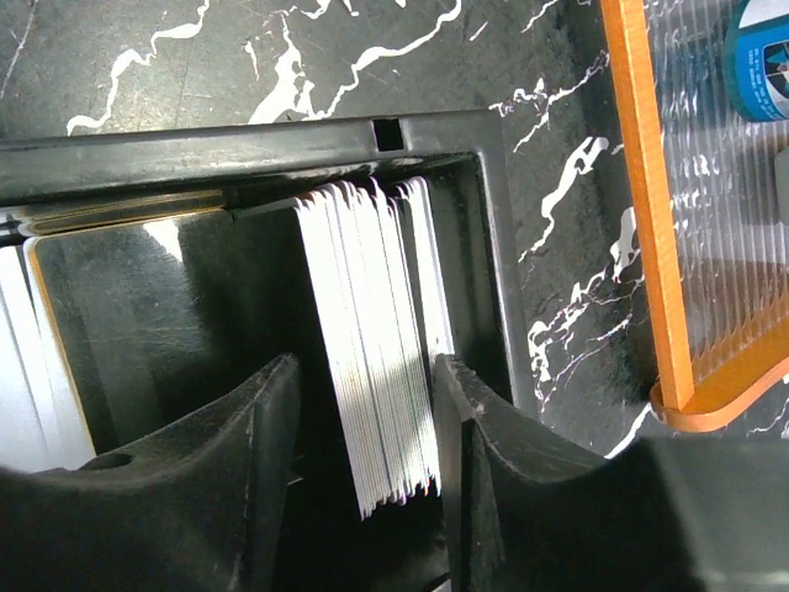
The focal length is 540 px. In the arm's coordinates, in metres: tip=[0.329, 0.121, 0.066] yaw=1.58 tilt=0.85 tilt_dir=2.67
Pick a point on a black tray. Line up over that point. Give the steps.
Black tray: at (239, 148)
Where the gripper would land: (364, 364)
Error right in the picture ≈ -0.039 m
Error up in the picture ≈ 0.053 m
Picture right, in the arm's axes = (cos(yaw), sin(yaw)) = (cos(1.58), sin(1.58)) = (-0.009, 1.000)
Picture up, in the arm's axes = (-sin(yaw), cos(yaw)) = (-1.000, -0.009)
Move = error right · picture right + error up · picture up = -0.039 · (-0.009, 1.000) + 0.053 · (-1.000, -0.009) = (-0.053, -0.039) m
Target = tip + move = (0.329, 0.121) + (-0.053, -0.039) = (0.276, 0.082) m
Distance to move = √((-0.053)² + (-0.039)²) = 0.066 m
Lined up already (within 0.02 m)? 0.066 ≥ 0.02, so no
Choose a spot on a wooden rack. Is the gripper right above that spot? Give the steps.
Wooden rack: at (639, 185)
Where the gripper would land: (364, 364)
Error right in the picture ≈ 0.154 m
Error up in the picture ≈ 0.056 m
Picture right, in the arm's axes = (cos(yaw), sin(yaw)) = (cos(1.58), sin(1.58)) = (-0.009, 1.000)
Picture up, in the arm's axes = (-sin(yaw), cos(yaw)) = (-1.000, -0.009)
Move = error right · picture right + error up · picture up = 0.154 · (-0.009, 1.000) + 0.056 · (-1.000, -0.009) = (-0.057, 0.153) m
Target = tip + move = (0.329, 0.121) + (-0.057, 0.153) = (0.272, 0.274) m
Distance to move = √((-0.057)² + 0.153²) = 0.163 m
Lined up (within 0.02 m)? 0.163 ≥ 0.02, so no
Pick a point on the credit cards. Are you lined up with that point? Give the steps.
Credit cards: at (364, 284)
Where the gripper would land: (364, 364)
Error right in the picture ≈ -0.007 m
Error up in the picture ≈ 0.024 m
Picture right, in the arm's axes = (cos(yaw), sin(yaw)) = (cos(1.58), sin(1.58)) = (-0.009, 1.000)
Picture up, in the arm's axes = (-sin(yaw), cos(yaw)) = (-1.000, -0.009)
Move = error right · picture right + error up · picture up = -0.007 · (-0.009, 1.000) + 0.024 · (-1.000, -0.009) = (-0.024, -0.007) m
Target = tip + move = (0.329, 0.121) + (-0.024, -0.007) = (0.305, 0.114) m
Distance to move = √((-0.024)² + (-0.007)²) = 0.025 m
Lined up (within 0.02 m)? 0.025 ≥ 0.02, so no
